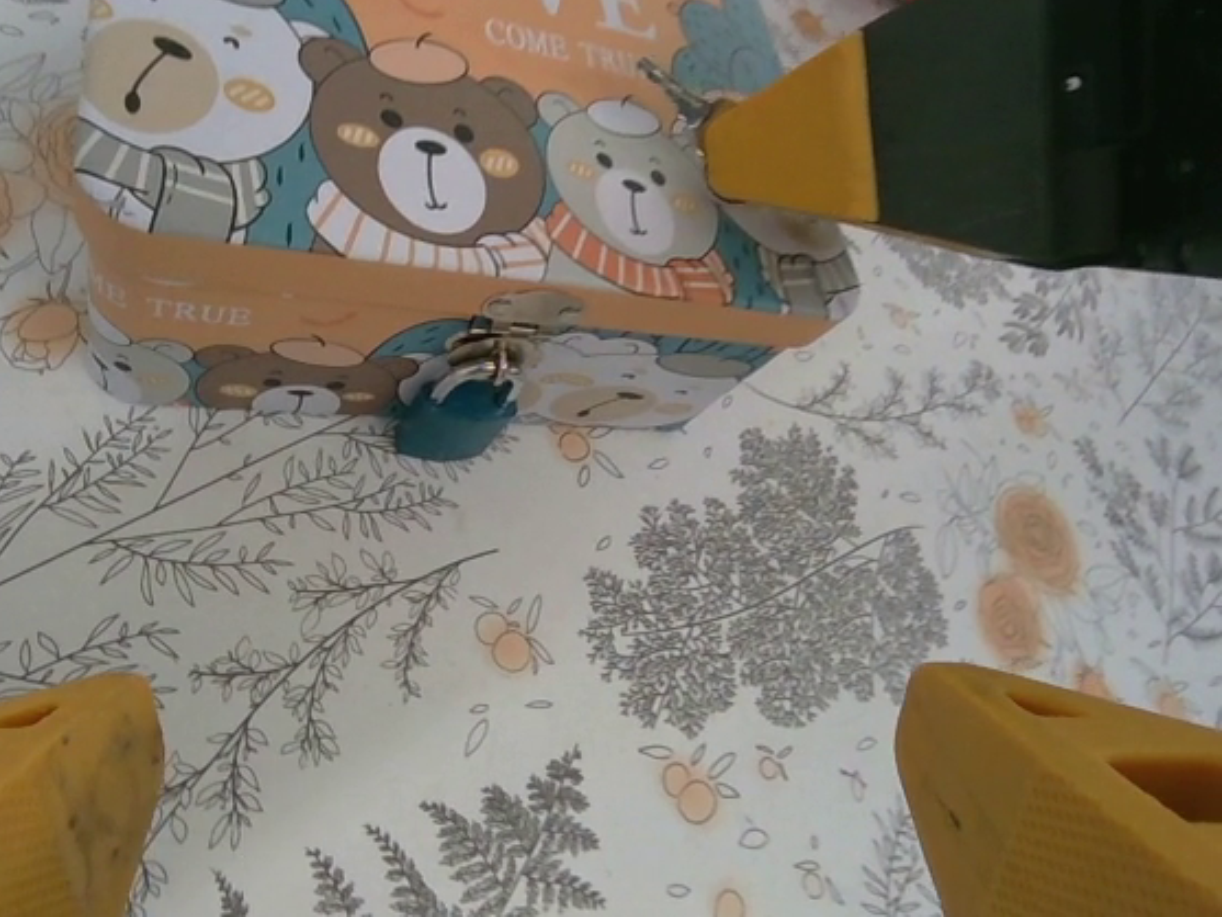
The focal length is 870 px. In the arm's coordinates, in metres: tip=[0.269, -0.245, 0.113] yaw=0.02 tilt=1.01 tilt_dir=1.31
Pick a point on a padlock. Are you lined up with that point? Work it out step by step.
Padlock: at (450, 411)
Where the gripper would land, going straight down: (322, 791)
Offset right in the picture ≈ 0.018 m
Offset up in the picture ≈ 0.082 m
Picture right, in the arm's axes = (cos(yaw), sin(yaw)) = (cos(0.02), sin(0.02)) = (1.000, 0.020)
Picture up, in the arm's axes = (-sin(yaw), cos(yaw)) = (-0.020, 1.000)
Move = offset right × picture right + offset up × picture up = 0.018 × (1.000, 0.020) + 0.082 × (-0.020, 1.000) = (0.016, 0.082) m
New position = tip + move = (0.269, -0.245) + (0.016, 0.082) = (0.285, -0.163) m
Length of the move = √(0.016² + 0.082²) = 0.084 m
Lined up (within 0.02 m)? 0.084 ≥ 0.02, so no
